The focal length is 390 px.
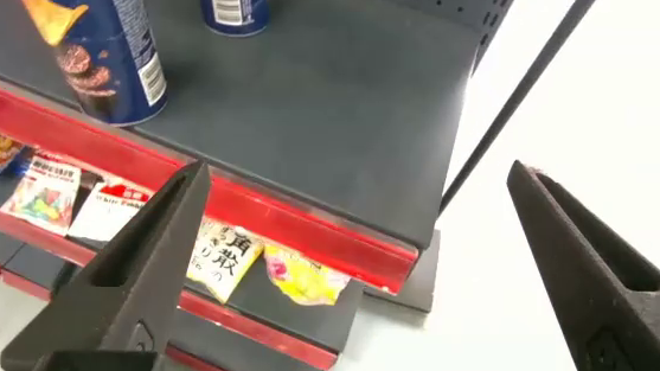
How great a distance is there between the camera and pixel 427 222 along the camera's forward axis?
10.64 inches

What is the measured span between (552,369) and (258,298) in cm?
103.2

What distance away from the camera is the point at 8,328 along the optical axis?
3.580 feet

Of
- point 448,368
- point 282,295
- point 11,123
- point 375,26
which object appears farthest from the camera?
point 448,368

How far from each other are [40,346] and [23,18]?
400 millimetres

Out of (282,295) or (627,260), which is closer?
(627,260)

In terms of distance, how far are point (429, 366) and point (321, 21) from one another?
3.482 ft

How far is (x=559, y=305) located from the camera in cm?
9.8

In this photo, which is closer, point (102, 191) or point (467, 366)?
point (102, 191)

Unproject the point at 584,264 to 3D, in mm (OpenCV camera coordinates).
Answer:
(57, 18, 88)

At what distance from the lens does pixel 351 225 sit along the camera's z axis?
265mm

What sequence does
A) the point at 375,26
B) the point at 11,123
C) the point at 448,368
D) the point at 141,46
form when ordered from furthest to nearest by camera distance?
the point at 448,368, the point at 375,26, the point at 11,123, the point at 141,46

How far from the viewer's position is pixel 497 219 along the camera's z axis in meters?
1.39

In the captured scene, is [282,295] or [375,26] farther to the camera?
[282,295]

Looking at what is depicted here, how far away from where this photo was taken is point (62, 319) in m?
0.07

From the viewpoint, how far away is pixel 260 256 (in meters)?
0.67

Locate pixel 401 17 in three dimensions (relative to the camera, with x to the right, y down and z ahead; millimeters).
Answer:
(76, -179, 415)

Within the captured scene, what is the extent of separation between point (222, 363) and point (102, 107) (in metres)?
0.81

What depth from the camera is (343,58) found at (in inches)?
14.28

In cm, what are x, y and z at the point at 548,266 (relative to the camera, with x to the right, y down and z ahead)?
(5.8, 2.2, 10.4)

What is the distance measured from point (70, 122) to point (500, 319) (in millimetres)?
1286

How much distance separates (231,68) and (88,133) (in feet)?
0.41

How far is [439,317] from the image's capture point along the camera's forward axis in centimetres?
121.4
